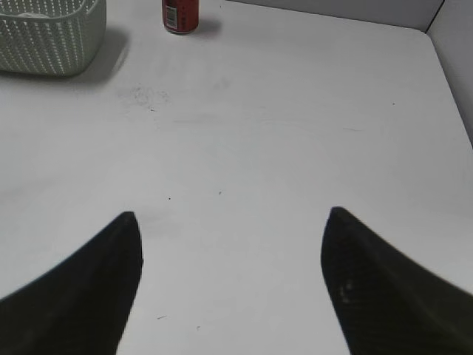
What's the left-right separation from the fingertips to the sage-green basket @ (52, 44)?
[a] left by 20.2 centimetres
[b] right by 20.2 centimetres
a
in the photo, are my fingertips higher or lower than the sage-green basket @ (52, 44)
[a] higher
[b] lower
b
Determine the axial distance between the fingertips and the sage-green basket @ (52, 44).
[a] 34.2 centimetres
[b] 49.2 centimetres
a
